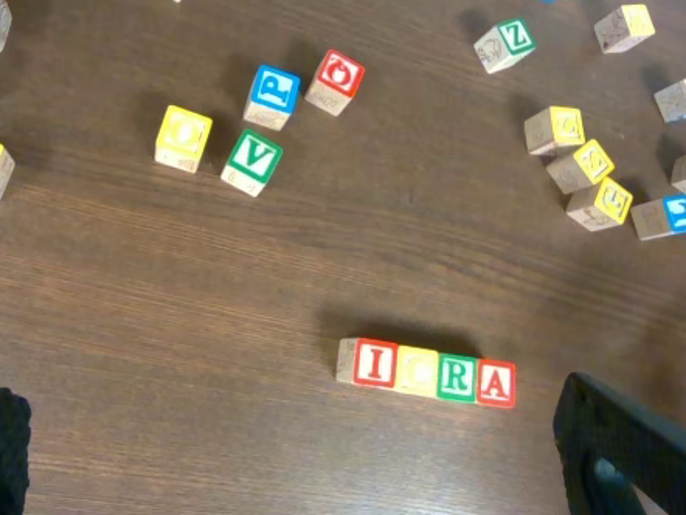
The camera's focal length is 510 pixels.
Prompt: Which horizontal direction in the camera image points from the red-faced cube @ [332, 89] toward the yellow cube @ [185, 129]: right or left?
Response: left

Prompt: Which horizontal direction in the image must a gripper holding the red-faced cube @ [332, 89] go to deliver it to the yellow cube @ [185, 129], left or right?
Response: left

